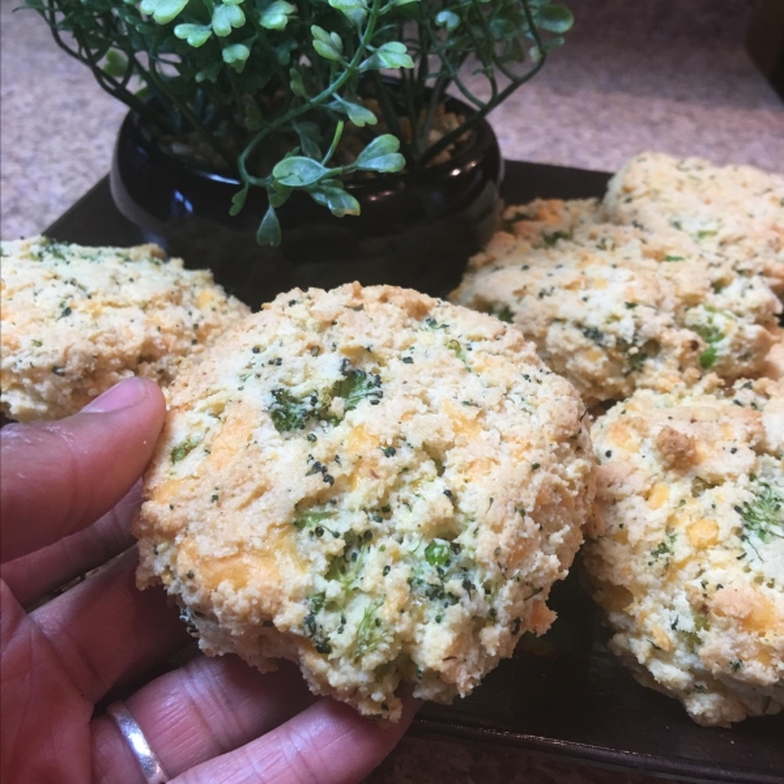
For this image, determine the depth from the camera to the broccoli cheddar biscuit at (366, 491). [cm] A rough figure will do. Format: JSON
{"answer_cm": 22}
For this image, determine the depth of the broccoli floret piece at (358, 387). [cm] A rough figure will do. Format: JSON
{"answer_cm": 24}
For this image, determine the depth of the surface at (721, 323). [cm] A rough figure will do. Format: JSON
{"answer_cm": 28}
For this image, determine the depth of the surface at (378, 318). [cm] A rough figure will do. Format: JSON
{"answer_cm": 25}
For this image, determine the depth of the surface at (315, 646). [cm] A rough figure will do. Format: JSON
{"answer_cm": 21}
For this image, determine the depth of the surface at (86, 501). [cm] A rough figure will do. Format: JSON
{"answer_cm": 22}
